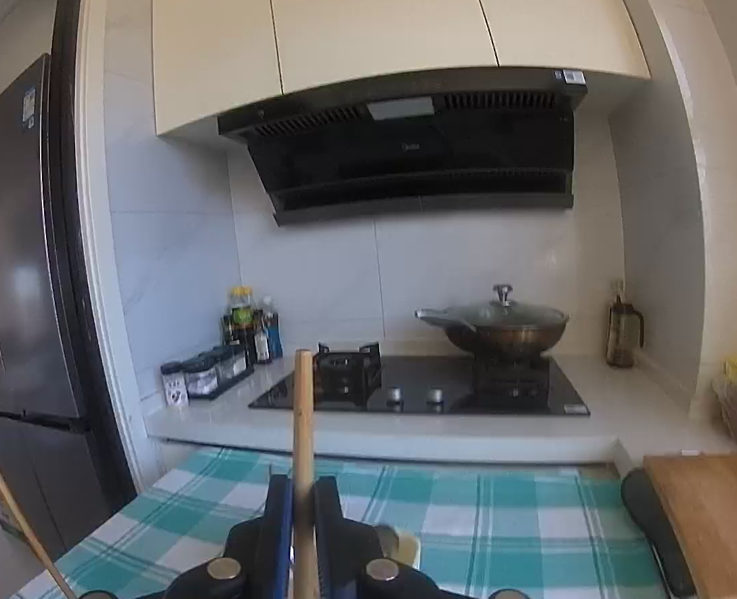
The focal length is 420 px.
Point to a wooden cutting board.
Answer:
[727,524]

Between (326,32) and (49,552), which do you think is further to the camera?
(49,552)

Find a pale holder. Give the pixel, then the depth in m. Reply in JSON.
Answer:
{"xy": [406, 545], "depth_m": 0.347}

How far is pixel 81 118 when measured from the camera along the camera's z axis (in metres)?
0.717

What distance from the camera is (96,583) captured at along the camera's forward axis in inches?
14.85

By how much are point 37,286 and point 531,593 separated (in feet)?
3.997

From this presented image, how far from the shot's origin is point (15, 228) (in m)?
0.832

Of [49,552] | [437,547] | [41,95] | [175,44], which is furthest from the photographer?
[49,552]

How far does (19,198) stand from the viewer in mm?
815

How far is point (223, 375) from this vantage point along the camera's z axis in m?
1.056

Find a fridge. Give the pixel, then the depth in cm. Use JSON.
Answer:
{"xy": [16, 287], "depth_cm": 85.9}

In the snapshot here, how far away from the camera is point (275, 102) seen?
0.907 metres

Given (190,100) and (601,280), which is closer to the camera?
(190,100)

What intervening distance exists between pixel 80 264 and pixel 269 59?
65.8 centimetres

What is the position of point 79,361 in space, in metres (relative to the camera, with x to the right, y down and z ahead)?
(-0.678, 0.123, 0.805)

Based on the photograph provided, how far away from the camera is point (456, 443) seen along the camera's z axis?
2.299 ft

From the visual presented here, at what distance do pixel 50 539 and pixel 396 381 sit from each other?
4.711ft

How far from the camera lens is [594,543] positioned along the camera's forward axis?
1.467ft

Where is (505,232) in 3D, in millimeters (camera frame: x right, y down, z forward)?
(411, -211, 1193)

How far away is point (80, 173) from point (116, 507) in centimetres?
86.9
